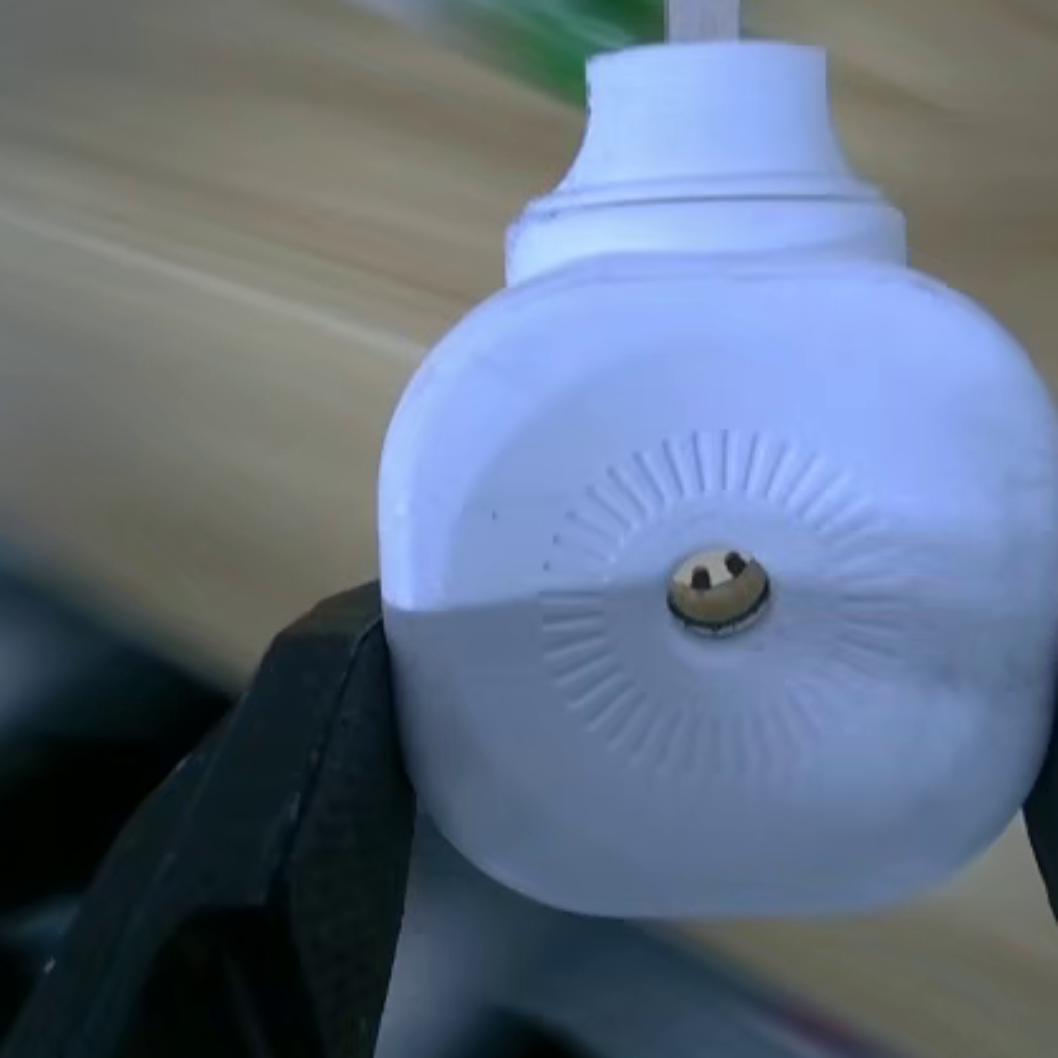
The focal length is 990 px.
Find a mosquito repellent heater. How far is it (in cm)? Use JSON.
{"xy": [720, 496], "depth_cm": 7.8}
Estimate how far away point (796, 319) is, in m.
0.076
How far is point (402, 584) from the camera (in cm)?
8.0
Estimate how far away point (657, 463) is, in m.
0.078
